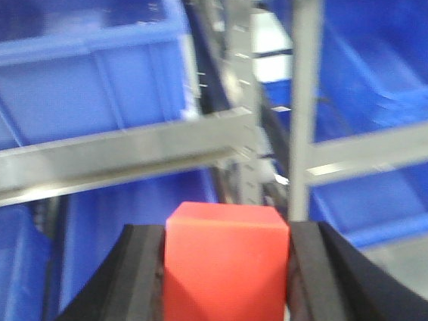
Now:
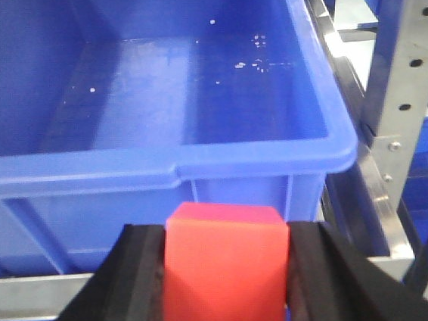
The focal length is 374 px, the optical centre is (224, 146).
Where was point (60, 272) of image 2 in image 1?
[20, 145]
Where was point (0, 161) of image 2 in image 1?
out of view
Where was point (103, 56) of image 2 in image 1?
[27, 26]
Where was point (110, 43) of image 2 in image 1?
[31, 17]
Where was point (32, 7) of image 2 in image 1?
out of view
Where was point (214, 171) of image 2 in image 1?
[108, 39]
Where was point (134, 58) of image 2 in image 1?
[54, 25]
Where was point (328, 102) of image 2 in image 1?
[171, 5]
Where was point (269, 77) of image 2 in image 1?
hidden
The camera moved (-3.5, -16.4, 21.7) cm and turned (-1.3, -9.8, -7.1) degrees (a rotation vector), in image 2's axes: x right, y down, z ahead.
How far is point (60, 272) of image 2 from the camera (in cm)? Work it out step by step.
In image 1: (20, 145)
Lens distortion: small
Without the rotation = (20, 145) rotated by (1.3, 9.8, 7.1) degrees = (98, 117)
Parallax in y = 117 - 272 = -155 px
Pixels from centre = 117 - 146 = -29 px
Depth = (focal length × move down - pixels from centre × move ahead) / parallax = (374 × (-16.4) - (-29) × 21.7) / (-155) = (-6133.6 - (-629.3)) / (-155) = -5504.3 / (-155) = 35.5 cm
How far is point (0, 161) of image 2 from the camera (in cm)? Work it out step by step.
In image 1: out of view, so can't triangulate
Depth by eye ≈ 24.5 cm
